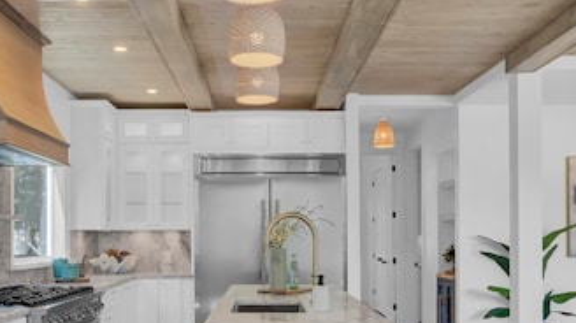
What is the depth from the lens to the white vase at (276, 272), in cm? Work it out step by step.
Opposite edges: (277, 245), (278, 294)
Real size across the line of sight ≈ 28.0 cm
Size in pixels = √((278 - 277)² + (294 - 245)²) = 49 px
Focal length ≈ 600 px
Depth = focal length × real size / size in pixels = 600 × 28.0 / 49 = 342.9 cm
